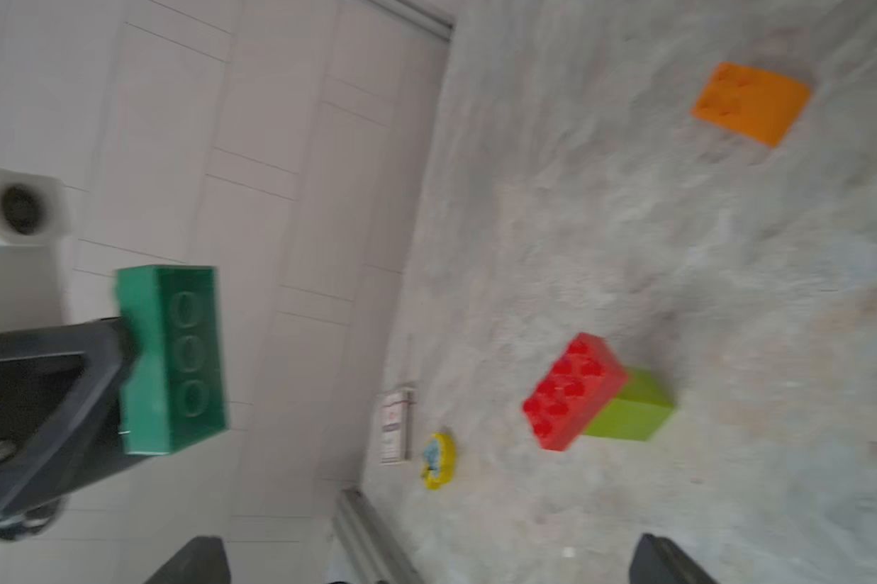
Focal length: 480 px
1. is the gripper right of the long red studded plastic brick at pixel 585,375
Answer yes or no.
no
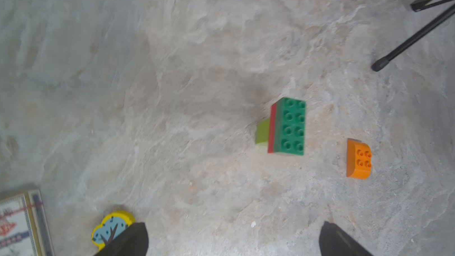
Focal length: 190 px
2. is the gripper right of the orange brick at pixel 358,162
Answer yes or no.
no
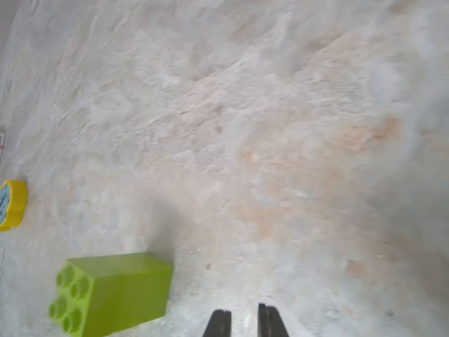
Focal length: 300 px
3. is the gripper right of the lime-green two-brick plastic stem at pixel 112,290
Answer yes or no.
yes
